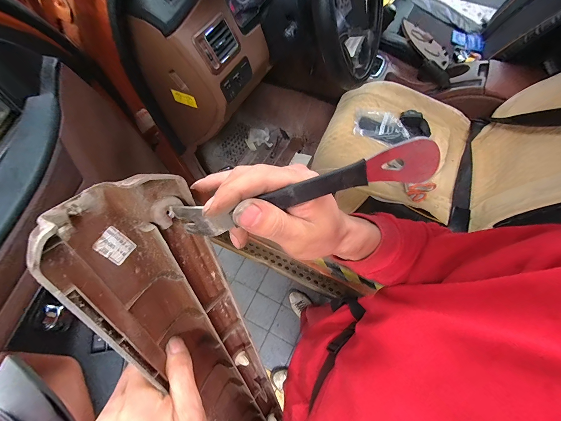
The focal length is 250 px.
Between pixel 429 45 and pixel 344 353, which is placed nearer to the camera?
pixel 344 353

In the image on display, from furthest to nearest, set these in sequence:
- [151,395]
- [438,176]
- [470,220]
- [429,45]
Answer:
[429,45], [438,176], [470,220], [151,395]

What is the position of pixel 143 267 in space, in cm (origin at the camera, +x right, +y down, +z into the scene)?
(-11.7, 4.8, 21.6)

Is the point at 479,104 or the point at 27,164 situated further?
the point at 479,104

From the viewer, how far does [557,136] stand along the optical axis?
0.674 m

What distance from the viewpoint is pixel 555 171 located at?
610 millimetres

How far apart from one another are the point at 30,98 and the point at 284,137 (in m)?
0.973

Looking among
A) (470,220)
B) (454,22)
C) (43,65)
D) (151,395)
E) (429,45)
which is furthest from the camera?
(454,22)

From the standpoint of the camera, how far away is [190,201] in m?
0.209

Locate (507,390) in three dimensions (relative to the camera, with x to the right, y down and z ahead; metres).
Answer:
(0.169, 0.134, 0.188)

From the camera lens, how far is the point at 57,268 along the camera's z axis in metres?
0.147

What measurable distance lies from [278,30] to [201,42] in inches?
9.11

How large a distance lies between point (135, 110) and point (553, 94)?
1.175 meters

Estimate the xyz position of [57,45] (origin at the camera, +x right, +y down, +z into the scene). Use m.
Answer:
(-0.369, -0.272, 0.418)

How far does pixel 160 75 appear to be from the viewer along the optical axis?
0.595m

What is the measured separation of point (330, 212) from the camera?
206mm

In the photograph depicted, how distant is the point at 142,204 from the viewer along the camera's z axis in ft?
0.617

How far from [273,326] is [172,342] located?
4.034 ft

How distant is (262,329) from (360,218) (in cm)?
124.3

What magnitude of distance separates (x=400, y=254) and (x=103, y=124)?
557 mm

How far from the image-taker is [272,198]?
18.4 cm

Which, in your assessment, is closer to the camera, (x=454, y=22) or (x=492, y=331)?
(x=492, y=331)

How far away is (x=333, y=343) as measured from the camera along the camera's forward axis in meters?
0.454
